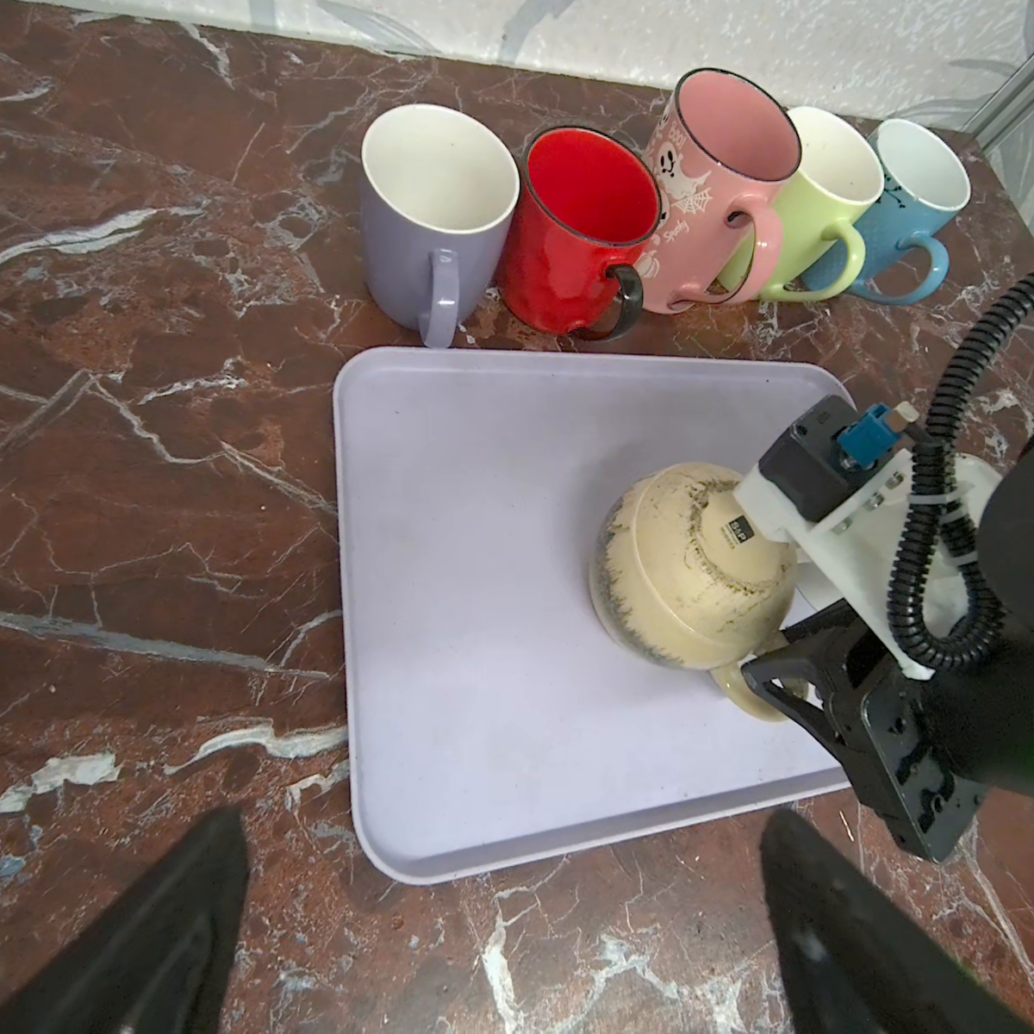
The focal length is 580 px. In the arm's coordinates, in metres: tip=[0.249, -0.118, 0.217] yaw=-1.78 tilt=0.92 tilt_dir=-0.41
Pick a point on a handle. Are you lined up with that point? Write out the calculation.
Handle: pixel (437, 320)
Going straight down, the gripper lands at: (393, 817)
Gap right in the image ~ 0.000 m
Gap up in the image ~ 0.228 m
Image right, in the arm's axes = (cos(yaw), sin(yaw)) = (cos(-1.78), sin(-1.78)) = (-0.208, -0.978)
Image up, in the arm's axes = (-sin(yaw), cos(yaw)) = (0.978, -0.208)
Move = gap right * image right + gap up * image up = 0.000 * (-0.208, -0.978) + 0.228 * (0.978, -0.208) = (0.223, -0.047) m
Goal = tip + move = (0.249, -0.118) + (0.223, -0.047) = (0.472, -0.165) m
Distance to move = sqrt(0.223**2 + (-0.047)**2) = 0.228 m
Lined up (within 0.02 m)? 0.228 >= 0.02, so no
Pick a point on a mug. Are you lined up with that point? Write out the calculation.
Mug: pixel (442, 177)
Going straight down, the gripper lands at: (393, 817)
Gap right in the image ~ -0.003 m
Gap up in the image ~ 0.326 m
Image right, in the arm's axes = (cos(yaw), sin(yaw)) = (cos(-1.78), sin(-1.78)) = (-0.208, -0.978)
Image up, in the arm's axes = (-sin(yaw), cos(yaw)) = (0.978, -0.208)
Move = gap right * image right + gap up * image up = -0.003 * (-0.208, -0.978) + 0.326 * (0.978, -0.208) = (0.319, -0.065) m
Goal = tip + move = (0.249, -0.118) + (0.319, -0.065) = (0.568, -0.183) m
Distance to move = sqrt(0.319**2 + (-0.065)**2) = 0.326 m
Lined up (within 0.02 m)? 0.326 >= 0.02, so no
